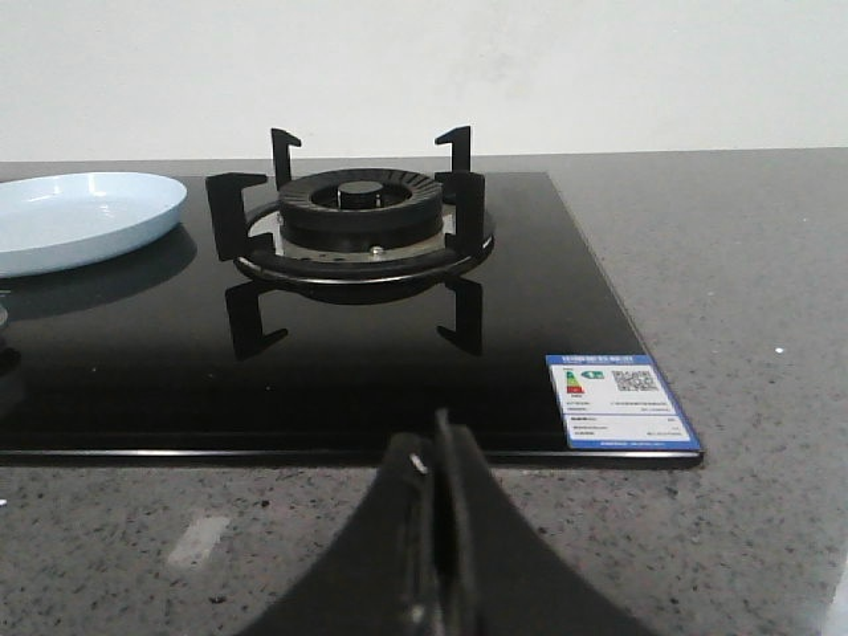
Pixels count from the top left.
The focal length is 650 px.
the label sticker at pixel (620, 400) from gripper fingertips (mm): 167
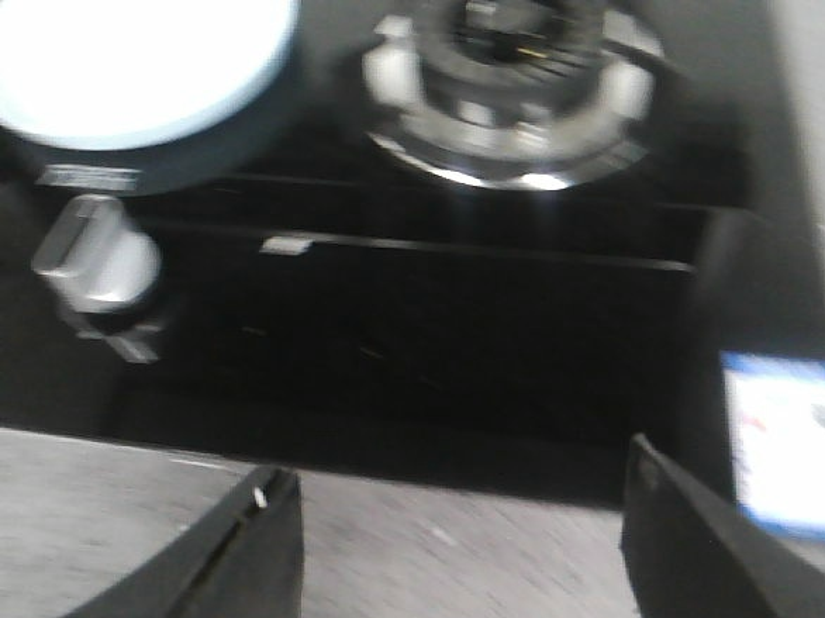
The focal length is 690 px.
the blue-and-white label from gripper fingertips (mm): 200
